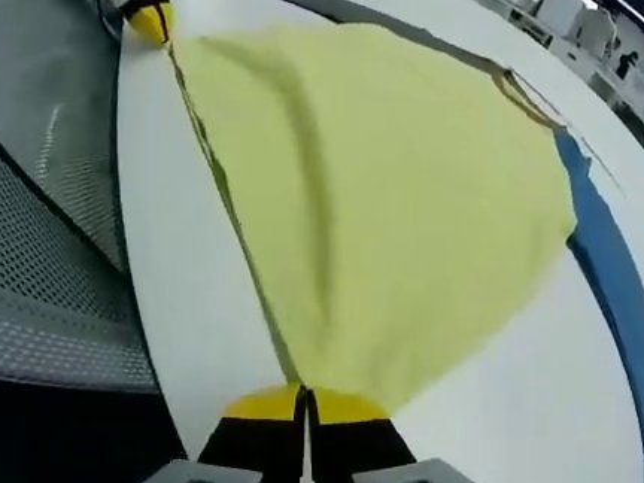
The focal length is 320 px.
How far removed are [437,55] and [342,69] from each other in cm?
17.1

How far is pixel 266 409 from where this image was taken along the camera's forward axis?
0.086 metres

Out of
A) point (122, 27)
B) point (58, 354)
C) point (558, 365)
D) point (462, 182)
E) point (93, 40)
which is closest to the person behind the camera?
point (58, 354)

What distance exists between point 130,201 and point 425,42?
1.390 feet

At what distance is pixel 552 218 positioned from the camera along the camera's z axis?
0.686ft

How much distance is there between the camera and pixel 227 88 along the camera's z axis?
226 mm

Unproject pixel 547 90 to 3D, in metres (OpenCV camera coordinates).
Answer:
(0.420, -0.280, 0.421)

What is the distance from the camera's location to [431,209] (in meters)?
0.190

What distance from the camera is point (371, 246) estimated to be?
16.8cm

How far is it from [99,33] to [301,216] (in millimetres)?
368

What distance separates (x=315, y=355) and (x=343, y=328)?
1.8 centimetres

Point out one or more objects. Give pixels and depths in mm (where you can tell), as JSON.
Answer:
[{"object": "garment", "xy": [385, 191], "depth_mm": 191}, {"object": "table", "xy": [535, 413], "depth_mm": 130}, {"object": "blue strip", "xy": [617, 294]}]

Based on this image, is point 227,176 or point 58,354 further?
point 227,176

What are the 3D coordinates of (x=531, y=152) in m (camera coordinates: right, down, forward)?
(0.214, -0.091, 0.261)

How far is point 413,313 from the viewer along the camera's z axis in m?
0.151

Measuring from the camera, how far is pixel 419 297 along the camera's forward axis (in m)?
0.156

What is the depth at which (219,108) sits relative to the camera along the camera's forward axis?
212mm

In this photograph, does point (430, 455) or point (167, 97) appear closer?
point (430, 455)
